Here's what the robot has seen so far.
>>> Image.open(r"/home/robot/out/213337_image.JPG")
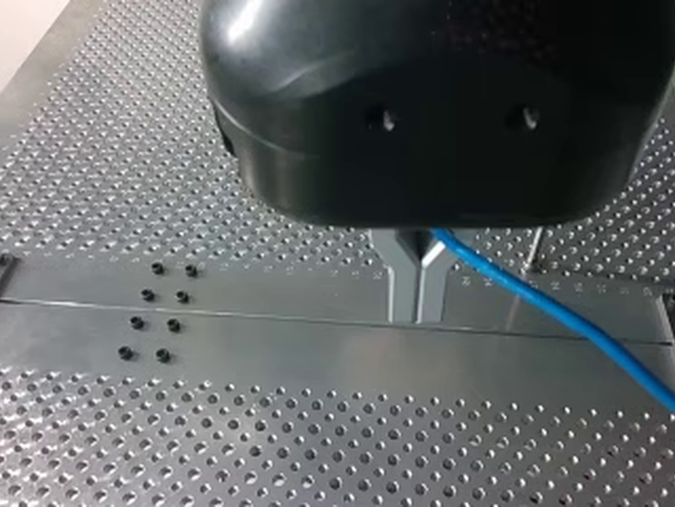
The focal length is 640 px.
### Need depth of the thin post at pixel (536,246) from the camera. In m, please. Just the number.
0.562

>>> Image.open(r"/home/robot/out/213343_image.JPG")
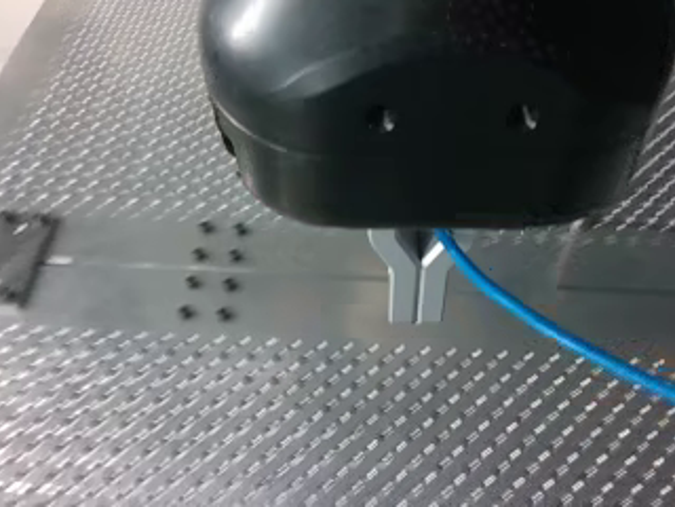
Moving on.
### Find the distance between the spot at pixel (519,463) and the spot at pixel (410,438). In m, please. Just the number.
0.077

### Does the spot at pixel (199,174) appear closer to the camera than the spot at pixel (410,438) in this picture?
no

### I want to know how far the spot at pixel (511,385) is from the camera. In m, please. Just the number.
0.471

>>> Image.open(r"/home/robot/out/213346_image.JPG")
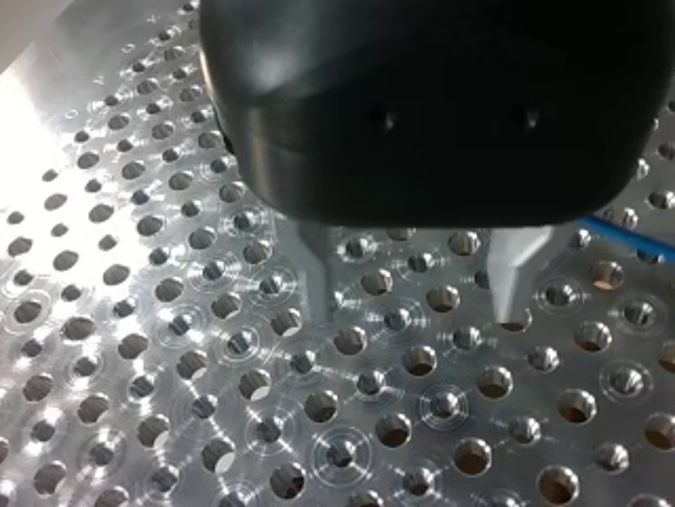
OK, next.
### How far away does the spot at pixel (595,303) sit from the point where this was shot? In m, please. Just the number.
0.169

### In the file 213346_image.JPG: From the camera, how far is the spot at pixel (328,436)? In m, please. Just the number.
0.162

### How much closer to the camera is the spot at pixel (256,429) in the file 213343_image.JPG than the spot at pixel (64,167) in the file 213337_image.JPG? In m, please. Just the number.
0.230

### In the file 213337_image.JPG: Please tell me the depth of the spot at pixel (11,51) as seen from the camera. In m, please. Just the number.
1.402

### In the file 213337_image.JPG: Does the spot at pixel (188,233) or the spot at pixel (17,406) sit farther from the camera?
spot at pixel (188,233)

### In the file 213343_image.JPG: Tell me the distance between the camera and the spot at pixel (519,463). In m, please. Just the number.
0.435

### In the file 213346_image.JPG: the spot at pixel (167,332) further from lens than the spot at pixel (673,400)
yes

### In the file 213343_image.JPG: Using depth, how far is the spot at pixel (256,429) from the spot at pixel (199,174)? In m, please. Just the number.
0.266

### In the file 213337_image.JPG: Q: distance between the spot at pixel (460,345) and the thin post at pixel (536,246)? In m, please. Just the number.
0.118

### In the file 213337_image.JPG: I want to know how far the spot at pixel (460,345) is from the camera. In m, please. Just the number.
0.524

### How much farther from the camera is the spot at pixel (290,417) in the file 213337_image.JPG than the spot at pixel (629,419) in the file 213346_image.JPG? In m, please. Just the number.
0.333

